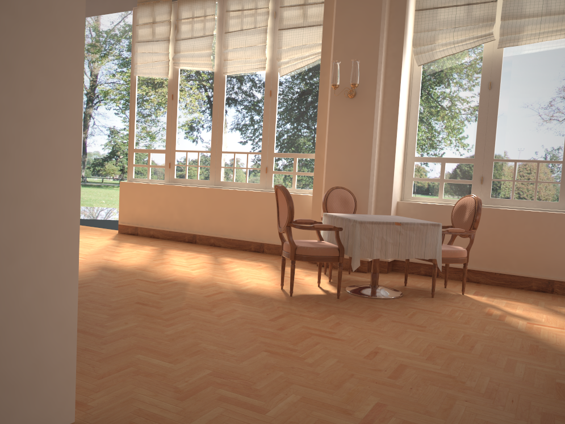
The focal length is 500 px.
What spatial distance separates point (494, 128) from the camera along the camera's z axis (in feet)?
17.4

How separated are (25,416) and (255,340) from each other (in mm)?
1473

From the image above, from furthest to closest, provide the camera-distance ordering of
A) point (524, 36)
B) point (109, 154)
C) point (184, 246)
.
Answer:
1. point (109, 154)
2. point (184, 246)
3. point (524, 36)

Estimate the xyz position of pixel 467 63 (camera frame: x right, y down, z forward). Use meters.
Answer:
(1.99, -1.60, 5.43)

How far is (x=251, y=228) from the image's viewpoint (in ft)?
21.7

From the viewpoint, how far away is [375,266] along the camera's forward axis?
4.51 m

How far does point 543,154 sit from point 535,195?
1.37 ft

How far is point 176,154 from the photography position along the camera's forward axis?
7409 mm

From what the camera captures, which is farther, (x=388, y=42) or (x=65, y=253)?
(x=388, y=42)

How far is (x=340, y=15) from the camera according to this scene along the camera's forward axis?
557 cm

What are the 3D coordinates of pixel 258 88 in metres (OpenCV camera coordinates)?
(-0.32, -1.64, 6.71)

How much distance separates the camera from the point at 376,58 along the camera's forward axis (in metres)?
5.39

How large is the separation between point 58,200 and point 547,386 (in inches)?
96.6

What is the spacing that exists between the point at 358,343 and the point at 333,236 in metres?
1.56

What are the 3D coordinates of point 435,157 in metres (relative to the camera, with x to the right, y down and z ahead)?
(1.71, -0.60, 5.61)

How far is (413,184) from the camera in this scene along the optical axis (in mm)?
5741

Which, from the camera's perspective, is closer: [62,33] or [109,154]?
[62,33]

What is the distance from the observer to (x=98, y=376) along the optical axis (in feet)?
7.72

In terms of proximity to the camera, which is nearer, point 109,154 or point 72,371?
point 72,371

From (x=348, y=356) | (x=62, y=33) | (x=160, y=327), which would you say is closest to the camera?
(x=62, y=33)

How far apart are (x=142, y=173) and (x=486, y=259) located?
5082 mm

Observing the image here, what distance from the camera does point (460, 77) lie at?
17.9 ft

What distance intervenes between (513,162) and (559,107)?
2.20 feet
